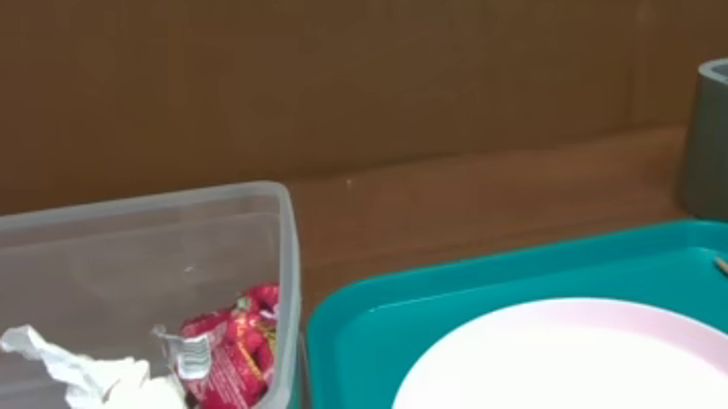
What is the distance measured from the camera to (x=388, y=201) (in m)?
0.554

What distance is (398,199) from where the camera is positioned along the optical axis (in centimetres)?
55.6

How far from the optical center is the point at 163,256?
1.161 ft

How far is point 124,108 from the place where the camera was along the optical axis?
590 millimetres

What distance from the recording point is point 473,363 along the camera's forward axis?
328mm

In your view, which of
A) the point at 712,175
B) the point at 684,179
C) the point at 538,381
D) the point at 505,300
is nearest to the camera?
the point at 538,381

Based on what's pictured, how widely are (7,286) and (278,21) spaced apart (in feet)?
1.012

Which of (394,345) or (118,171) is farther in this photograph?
(118,171)

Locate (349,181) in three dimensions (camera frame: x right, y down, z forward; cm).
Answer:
(-1.1, -2.0, 60.2)

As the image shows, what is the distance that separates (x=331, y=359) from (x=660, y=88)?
441mm

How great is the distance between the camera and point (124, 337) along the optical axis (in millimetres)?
375

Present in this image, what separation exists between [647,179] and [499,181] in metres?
0.124

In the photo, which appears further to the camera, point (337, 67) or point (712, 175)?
point (337, 67)

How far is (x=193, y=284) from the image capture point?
36.2 cm

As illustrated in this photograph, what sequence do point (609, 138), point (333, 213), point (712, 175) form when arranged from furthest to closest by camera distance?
point (609, 138)
point (333, 213)
point (712, 175)

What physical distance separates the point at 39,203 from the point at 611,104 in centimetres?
53.6

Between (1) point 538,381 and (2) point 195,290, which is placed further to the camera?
(2) point 195,290

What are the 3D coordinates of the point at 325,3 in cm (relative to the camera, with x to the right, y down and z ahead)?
(-3.0, -16.5, 56.2)

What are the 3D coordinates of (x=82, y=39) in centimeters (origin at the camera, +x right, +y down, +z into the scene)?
(-22.4, -13.1, 56.4)

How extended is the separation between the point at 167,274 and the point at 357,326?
0.370 ft

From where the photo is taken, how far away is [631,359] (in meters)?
0.321

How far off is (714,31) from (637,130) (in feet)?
0.371

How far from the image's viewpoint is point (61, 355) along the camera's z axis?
310mm
